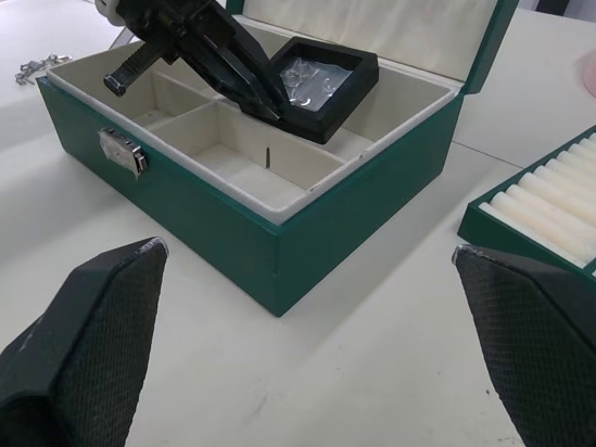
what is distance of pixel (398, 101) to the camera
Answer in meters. Maybe 0.294 meters.
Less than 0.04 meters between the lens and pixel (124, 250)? no
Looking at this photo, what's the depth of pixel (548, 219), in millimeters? Around 243 millimeters.
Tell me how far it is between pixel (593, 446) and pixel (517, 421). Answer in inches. 0.7 inches or so.
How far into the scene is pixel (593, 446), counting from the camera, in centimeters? Depth: 6.3 centimeters.
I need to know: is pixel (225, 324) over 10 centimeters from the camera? yes
